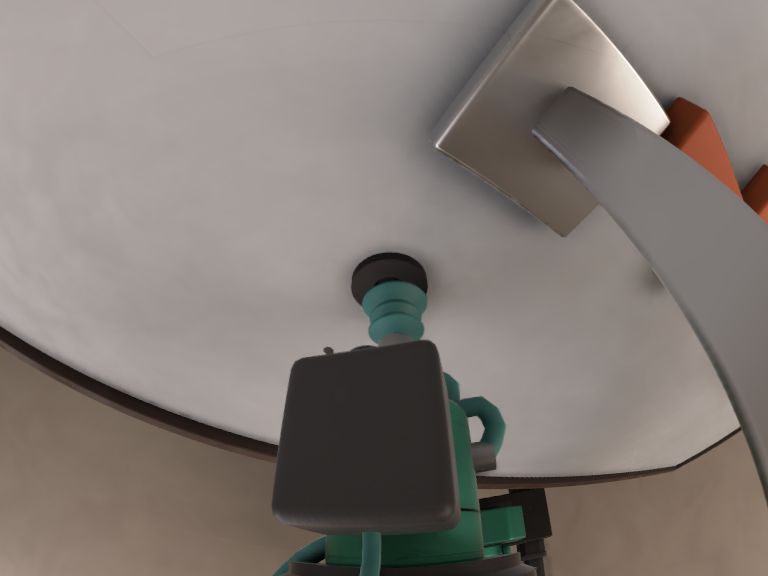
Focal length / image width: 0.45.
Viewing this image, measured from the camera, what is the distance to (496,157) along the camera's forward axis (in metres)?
0.08

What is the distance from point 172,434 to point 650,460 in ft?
5.59

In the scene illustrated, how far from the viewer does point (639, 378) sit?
0.20 metres

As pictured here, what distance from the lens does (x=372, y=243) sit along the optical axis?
0.378ft

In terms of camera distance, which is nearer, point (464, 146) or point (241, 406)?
point (464, 146)

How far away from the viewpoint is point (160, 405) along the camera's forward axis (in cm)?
21.6

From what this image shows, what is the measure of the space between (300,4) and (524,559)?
1191mm

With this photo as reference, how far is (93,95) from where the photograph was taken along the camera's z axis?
6.9cm

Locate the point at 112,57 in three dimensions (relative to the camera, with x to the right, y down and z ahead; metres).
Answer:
(-0.081, -0.069, 0.062)

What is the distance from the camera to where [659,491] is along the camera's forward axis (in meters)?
1.31

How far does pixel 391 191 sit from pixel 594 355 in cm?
15.3

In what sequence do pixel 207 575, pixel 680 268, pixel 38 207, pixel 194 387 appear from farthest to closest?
pixel 207 575 > pixel 194 387 > pixel 38 207 > pixel 680 268

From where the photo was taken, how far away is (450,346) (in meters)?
0.16

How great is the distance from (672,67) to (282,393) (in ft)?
0.78

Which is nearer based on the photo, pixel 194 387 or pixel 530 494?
pixel 194 387

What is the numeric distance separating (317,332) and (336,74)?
4.15 inches

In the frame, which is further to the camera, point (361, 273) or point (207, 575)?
point (207, 575)

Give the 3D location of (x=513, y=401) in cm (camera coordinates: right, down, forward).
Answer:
(8.4, 7.3, 20.2)

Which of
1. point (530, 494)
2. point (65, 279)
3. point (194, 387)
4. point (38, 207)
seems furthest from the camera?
point (530, 494)

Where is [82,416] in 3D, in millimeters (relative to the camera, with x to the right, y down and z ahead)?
(-1338, 570, 1022)

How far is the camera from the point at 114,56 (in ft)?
0.20

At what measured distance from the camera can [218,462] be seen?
1.29m

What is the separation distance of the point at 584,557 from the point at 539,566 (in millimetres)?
1513
